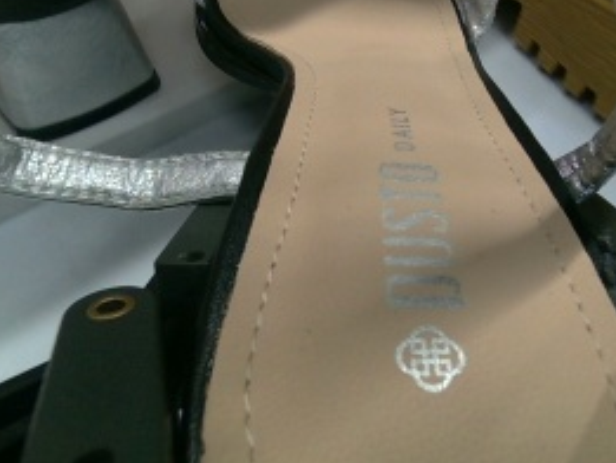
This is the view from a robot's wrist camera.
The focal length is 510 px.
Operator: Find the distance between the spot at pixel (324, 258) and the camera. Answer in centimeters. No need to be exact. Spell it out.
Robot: seven centimetres
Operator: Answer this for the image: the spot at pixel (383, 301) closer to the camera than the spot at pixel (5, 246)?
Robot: yes
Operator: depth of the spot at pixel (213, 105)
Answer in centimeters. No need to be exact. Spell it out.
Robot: nineteen centimetres
